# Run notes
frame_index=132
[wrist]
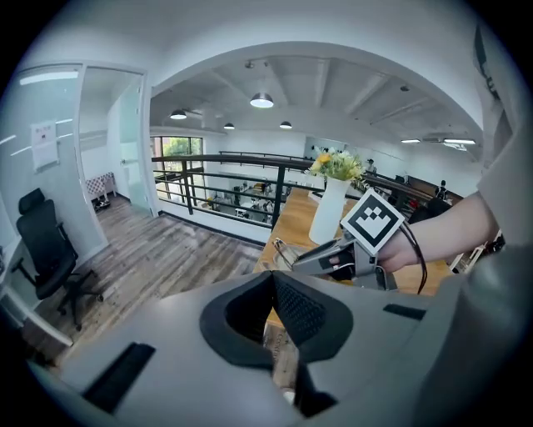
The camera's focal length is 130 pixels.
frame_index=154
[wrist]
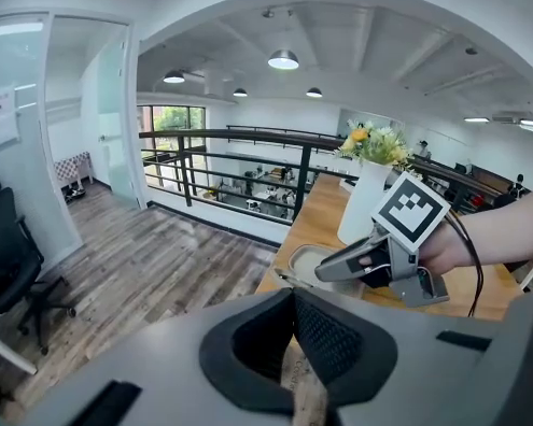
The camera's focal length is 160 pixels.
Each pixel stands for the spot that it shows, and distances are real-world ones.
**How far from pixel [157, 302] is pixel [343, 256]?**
1.30 m

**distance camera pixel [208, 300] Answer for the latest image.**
1.05 m

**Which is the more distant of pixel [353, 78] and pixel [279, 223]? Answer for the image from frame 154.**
Pixel [353, 78]

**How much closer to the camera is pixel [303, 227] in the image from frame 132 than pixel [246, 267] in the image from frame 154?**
0.79 m

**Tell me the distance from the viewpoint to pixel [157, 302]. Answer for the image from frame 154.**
0.97 m

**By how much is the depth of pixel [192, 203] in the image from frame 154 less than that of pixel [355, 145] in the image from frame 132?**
3.83 m

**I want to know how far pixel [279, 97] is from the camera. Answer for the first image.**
4.22 m

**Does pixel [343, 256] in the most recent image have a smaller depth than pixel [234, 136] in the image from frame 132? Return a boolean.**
True

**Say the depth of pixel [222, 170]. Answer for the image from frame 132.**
7.81 m

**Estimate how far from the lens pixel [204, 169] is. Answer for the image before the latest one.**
6.77 m

